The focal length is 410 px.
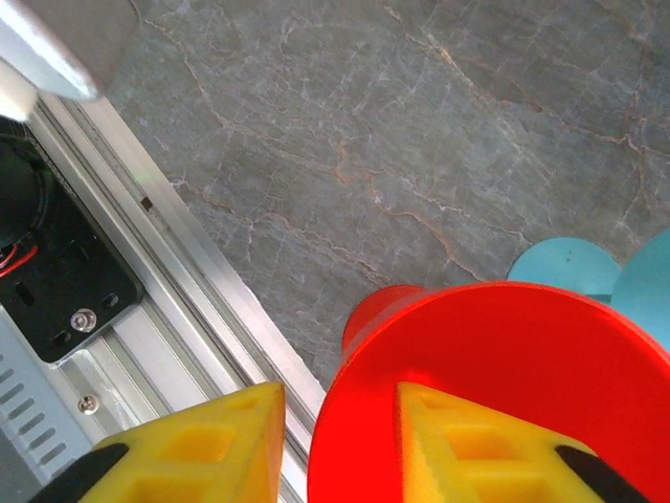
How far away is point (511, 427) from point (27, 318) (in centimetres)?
27.0

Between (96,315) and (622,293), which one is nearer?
(622,293)

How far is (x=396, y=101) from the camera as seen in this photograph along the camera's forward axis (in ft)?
0.836

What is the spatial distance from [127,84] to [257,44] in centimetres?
8.7

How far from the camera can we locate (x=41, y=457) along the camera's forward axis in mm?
241

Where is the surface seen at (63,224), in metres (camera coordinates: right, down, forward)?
(-0.164, -0.014, 0.241)

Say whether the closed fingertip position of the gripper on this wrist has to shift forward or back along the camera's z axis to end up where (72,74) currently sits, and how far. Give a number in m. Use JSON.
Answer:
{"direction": "back", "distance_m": 0.042}

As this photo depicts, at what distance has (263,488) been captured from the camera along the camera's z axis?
0.072m

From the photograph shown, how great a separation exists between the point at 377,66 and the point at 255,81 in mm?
77

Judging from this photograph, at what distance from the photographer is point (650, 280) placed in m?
0.138

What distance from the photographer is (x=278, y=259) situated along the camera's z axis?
249 millimetres

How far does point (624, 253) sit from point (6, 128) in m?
0.382

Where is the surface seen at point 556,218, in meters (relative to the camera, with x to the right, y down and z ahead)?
(0.132, -0.018, 0.248)

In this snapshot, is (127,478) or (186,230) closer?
(127,478)

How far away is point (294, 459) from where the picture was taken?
0.245 meters

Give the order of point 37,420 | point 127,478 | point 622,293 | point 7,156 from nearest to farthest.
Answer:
point 127,478 → point 622,293 → point 7,156 → point 37,420

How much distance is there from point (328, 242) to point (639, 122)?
207 millimetres

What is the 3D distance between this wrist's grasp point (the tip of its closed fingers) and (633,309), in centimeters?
11.5

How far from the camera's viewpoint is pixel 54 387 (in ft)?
0.799

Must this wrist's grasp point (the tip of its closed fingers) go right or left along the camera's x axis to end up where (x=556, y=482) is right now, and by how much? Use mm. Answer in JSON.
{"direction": "right", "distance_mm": 29}

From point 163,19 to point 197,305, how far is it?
0.606 ft

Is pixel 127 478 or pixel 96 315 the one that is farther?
pixel 96 315

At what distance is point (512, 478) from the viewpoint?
2.28 inches

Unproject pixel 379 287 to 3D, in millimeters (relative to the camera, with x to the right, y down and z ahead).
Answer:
(24, 24, 246)

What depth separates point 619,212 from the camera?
0.812 ft

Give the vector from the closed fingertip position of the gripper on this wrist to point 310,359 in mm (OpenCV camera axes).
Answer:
(-18, 31, 150)

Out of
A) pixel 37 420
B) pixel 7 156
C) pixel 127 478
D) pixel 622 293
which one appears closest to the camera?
pixel 127 478
